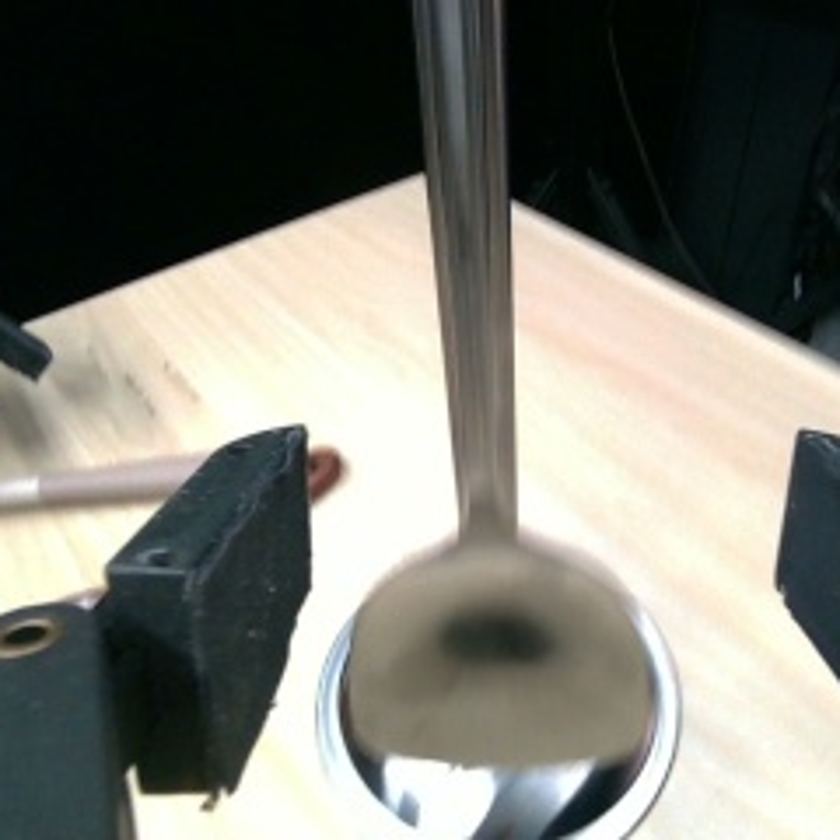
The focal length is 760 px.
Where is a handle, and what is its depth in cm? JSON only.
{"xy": [453, 148], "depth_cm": 16.6}
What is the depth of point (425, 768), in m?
0.292
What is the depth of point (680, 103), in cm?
138.0
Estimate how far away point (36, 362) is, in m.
0.427
